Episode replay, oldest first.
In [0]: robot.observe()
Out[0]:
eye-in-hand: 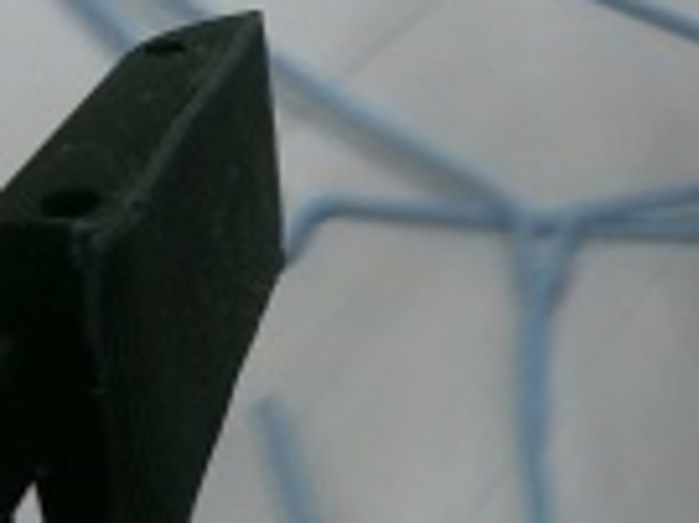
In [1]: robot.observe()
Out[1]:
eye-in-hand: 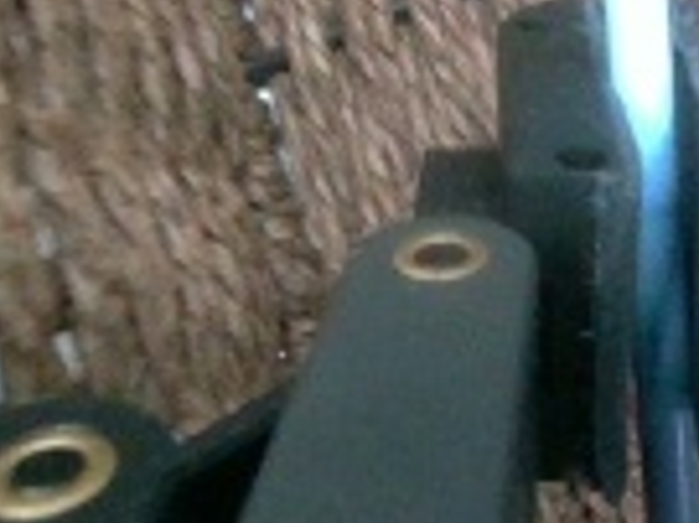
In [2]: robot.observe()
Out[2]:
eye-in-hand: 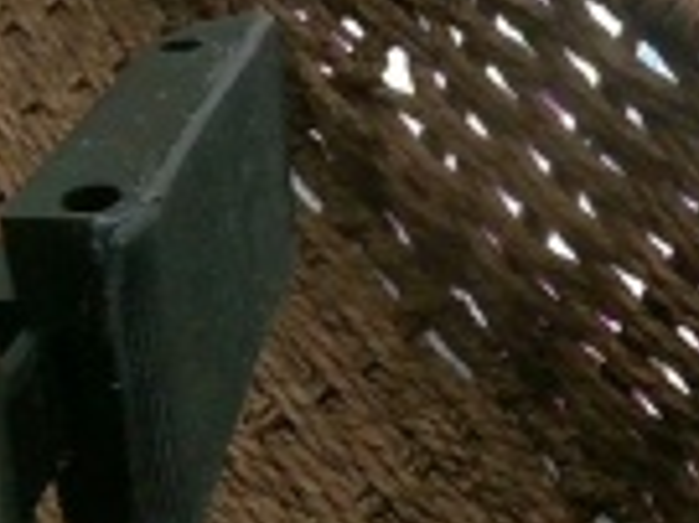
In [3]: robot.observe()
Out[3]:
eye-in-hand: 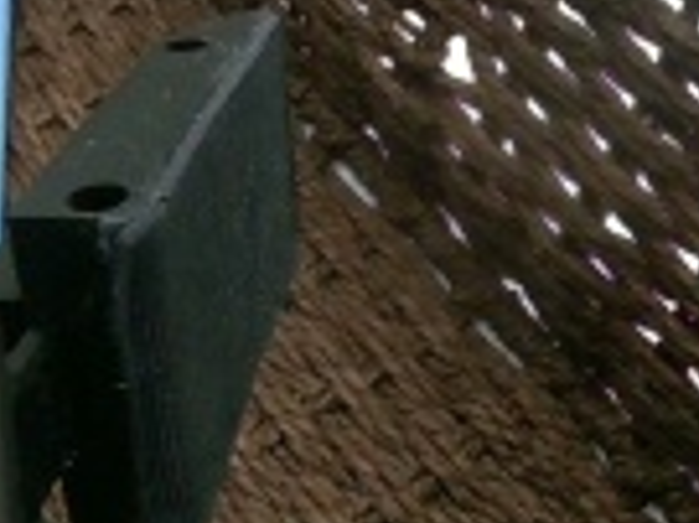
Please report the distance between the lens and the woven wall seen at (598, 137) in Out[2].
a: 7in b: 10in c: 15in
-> a
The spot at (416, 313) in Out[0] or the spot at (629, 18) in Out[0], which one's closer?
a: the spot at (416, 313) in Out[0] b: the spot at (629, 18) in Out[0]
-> a
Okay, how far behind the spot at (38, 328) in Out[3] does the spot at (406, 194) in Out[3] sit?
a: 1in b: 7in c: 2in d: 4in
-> b
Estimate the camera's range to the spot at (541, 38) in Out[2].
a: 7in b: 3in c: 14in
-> a
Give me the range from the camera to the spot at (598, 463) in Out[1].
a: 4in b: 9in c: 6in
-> a
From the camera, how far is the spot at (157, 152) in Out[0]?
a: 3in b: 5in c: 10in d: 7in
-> a
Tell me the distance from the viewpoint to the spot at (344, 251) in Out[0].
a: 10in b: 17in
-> a
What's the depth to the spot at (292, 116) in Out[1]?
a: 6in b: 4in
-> a
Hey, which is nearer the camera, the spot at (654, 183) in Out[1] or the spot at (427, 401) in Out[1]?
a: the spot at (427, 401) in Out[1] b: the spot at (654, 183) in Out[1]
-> a
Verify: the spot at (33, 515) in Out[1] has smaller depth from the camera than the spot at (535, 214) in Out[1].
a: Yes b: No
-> a
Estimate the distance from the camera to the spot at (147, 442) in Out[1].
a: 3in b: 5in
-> a
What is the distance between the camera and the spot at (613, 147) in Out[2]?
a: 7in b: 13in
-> a
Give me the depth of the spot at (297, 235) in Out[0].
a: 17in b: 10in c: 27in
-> b
